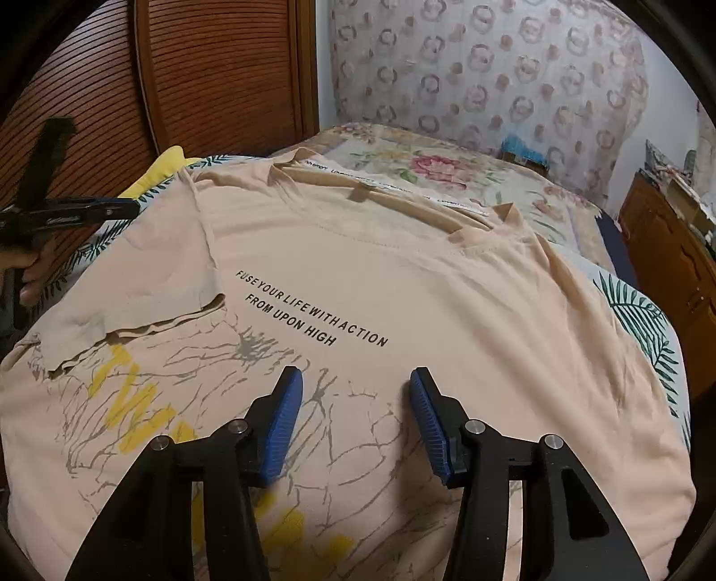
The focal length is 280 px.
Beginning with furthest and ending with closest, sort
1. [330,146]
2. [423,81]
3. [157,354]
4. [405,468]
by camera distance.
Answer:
[423,81], [330,146], [157,354], [405,468]

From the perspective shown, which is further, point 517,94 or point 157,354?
point 517,94

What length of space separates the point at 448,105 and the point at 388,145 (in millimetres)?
887

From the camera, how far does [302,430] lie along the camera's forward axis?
0.113 meters

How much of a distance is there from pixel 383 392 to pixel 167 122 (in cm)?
93.9

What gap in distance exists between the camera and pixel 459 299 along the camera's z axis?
157mm

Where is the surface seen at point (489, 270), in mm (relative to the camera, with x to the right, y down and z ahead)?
(90, -24, 172)

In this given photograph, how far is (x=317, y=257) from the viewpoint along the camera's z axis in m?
0.184

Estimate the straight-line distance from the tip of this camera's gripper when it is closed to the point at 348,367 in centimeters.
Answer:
0.9

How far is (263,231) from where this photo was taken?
20.4 cm

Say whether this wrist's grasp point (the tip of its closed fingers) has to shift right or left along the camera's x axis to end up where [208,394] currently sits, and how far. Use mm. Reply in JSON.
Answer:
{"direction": "left", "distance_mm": 76}

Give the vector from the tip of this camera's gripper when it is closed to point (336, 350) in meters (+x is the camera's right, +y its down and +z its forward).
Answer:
(-0.011, -0.014, 0.010)

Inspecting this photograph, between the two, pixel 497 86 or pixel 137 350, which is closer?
pixel 137 350

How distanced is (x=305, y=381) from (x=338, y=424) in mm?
27

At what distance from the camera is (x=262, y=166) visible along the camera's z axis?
0.894 ft

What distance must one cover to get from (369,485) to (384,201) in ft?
0.685

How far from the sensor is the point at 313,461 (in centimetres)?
10.4

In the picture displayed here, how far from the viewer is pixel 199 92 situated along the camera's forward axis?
59.1 cm

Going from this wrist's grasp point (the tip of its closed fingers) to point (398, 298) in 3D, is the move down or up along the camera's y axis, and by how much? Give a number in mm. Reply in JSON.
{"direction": "up", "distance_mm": 40}

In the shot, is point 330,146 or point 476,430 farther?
point 330,146

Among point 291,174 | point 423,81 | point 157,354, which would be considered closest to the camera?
point 157,354

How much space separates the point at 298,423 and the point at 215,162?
376 mm

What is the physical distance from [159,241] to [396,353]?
222mm

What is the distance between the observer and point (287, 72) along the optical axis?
0.859m

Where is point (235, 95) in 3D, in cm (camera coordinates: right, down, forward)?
(-44.0, -75.9, 72.1)

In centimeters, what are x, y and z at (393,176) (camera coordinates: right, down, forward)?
(12.3, -43.3, 86.0)

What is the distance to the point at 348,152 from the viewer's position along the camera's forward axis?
3.222 ft
